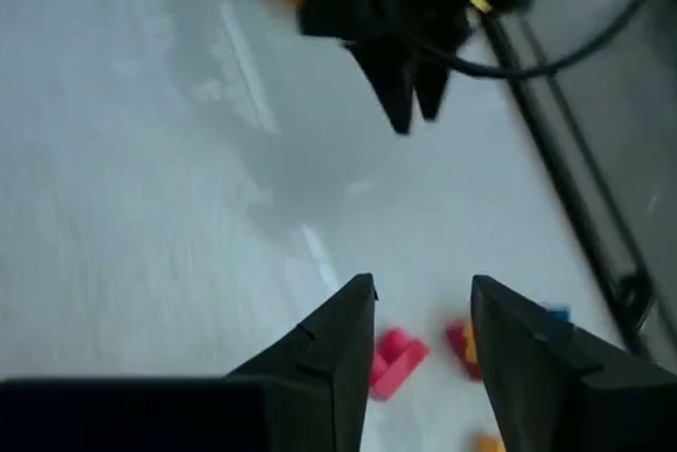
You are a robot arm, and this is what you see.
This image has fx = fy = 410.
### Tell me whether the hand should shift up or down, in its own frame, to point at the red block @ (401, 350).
Down.

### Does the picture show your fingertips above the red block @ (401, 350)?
Yep.

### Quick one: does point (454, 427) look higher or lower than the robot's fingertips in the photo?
Lower.

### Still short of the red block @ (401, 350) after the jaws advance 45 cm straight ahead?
Nope.

